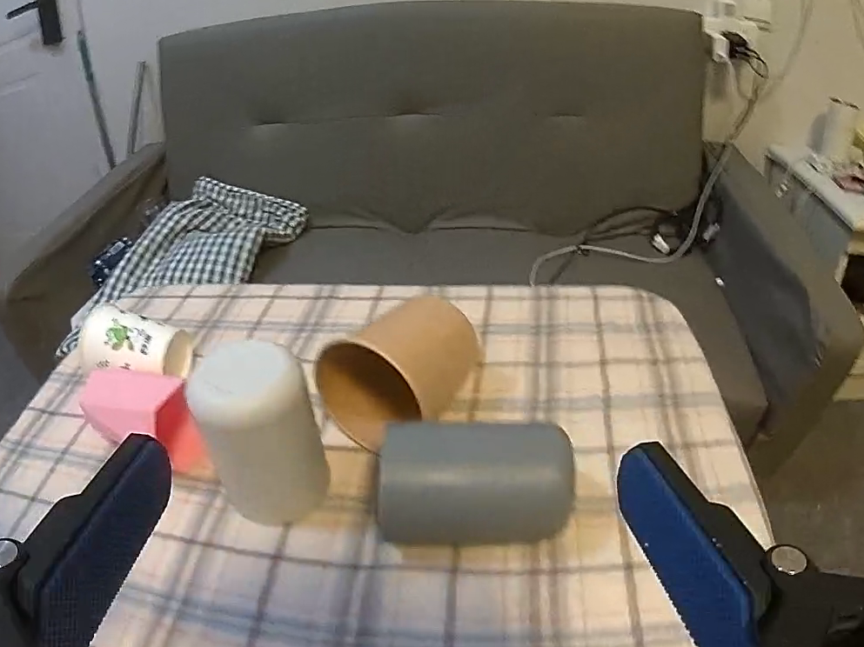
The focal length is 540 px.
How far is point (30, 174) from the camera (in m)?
1.409
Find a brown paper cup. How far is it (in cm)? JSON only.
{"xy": [405, 367], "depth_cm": 30.9}
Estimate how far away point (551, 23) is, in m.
0.872
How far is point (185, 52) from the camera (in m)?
1.033
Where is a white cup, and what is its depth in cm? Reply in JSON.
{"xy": [115, 339], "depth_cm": 38.5}
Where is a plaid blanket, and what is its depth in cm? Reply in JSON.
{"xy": [206, 237], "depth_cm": 96.3}
